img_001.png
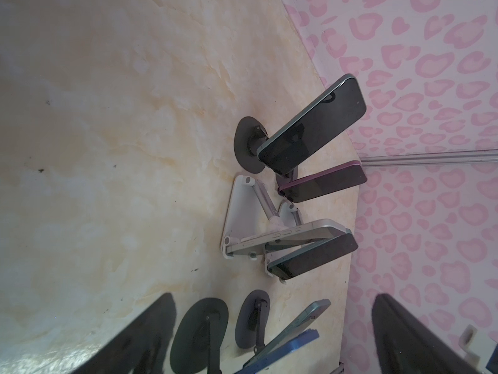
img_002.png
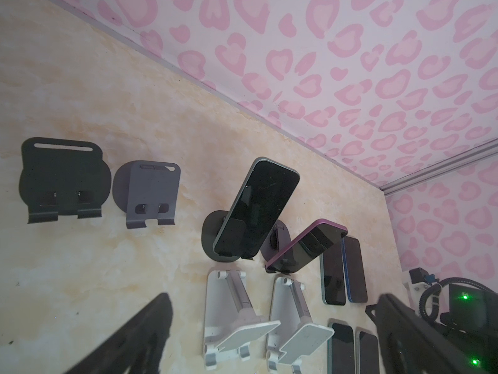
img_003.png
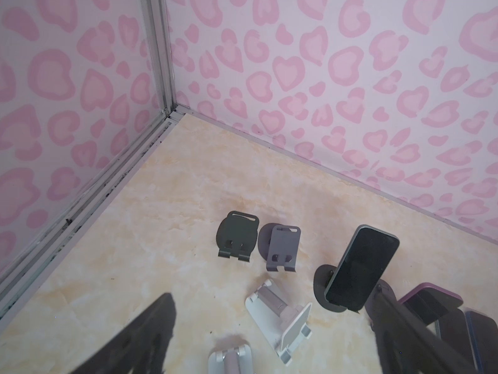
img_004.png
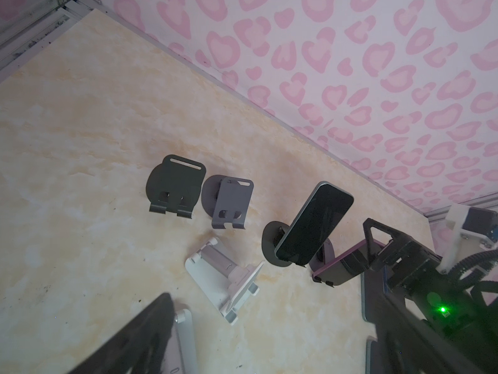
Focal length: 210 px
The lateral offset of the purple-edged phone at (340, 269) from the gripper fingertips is thirteen centimetres to the right.
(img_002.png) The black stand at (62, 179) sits twenty-two centimetres from the camera.
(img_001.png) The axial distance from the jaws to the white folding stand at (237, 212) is twenty centimetres.
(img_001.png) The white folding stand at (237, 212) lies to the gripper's left.
